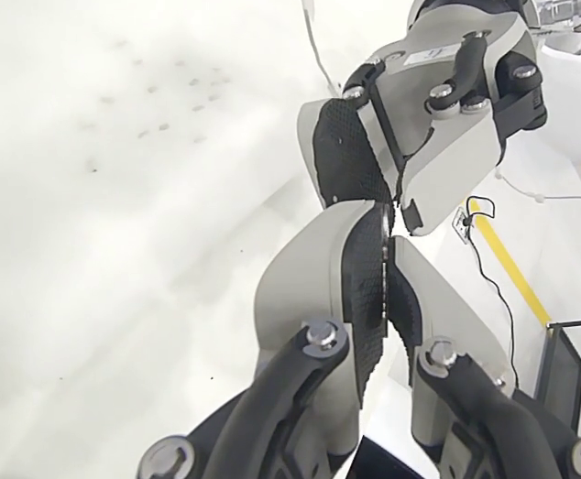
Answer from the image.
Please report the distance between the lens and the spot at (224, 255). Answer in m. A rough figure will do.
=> 0.31 meters
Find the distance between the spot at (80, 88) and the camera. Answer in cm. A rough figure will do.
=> 27 centimeters
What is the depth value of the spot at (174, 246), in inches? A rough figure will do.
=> 11 inches
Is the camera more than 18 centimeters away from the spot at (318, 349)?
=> nope
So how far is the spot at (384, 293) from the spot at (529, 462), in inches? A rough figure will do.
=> 2 inches
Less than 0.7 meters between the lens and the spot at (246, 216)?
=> yep
